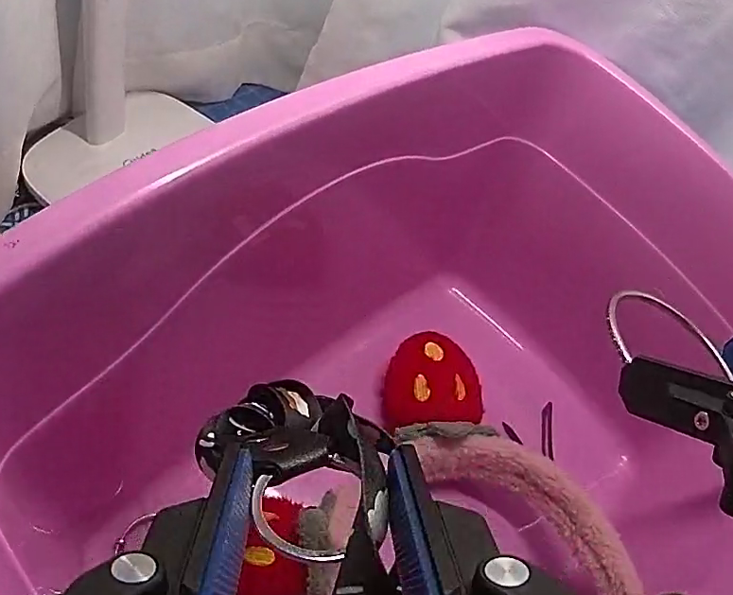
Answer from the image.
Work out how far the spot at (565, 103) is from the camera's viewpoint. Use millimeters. Approximately 292 mm.
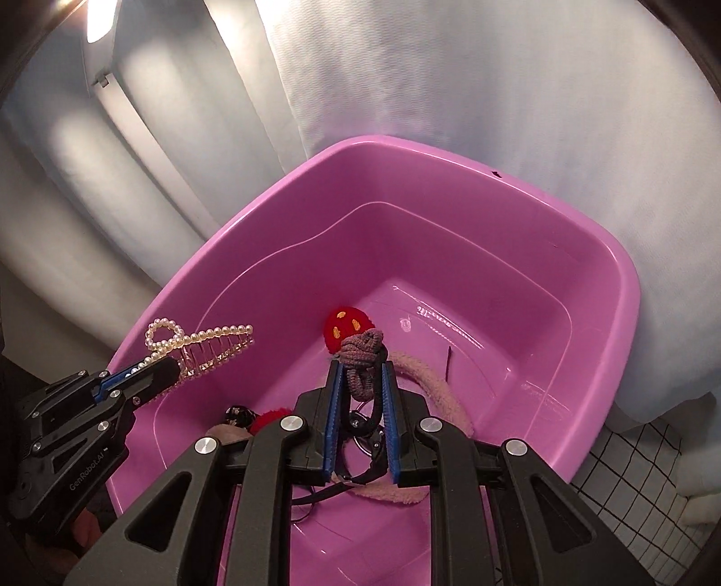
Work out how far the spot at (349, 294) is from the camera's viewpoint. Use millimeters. Approximately 317 mm.
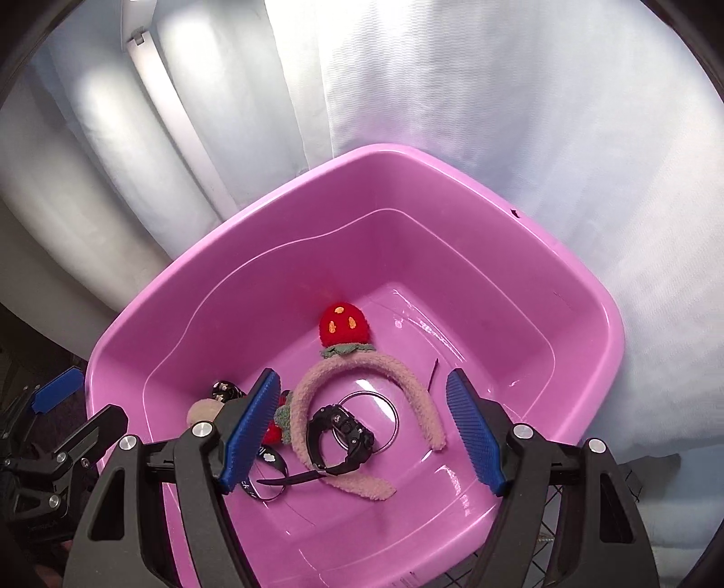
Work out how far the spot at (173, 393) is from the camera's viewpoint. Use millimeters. Approximately 237 mm.
